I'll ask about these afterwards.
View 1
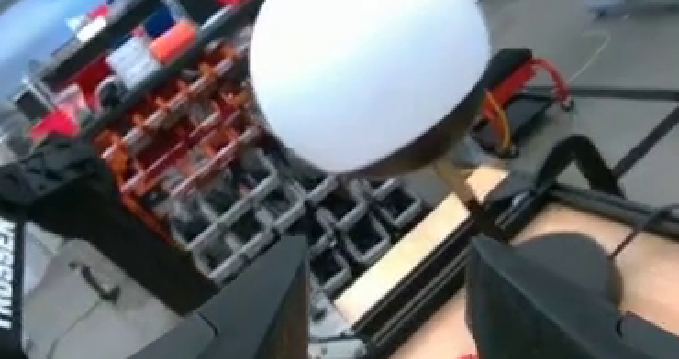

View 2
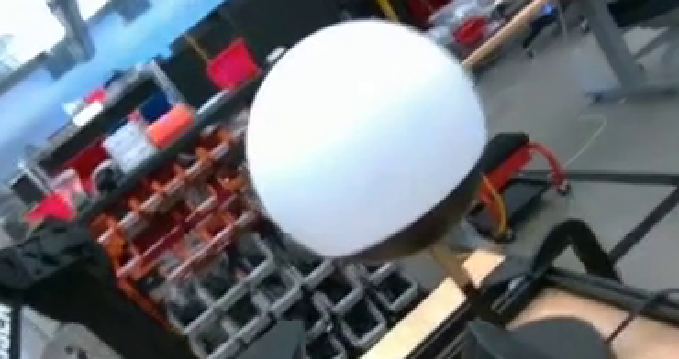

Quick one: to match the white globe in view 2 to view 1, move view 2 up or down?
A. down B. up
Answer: B
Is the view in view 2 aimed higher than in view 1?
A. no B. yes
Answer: B
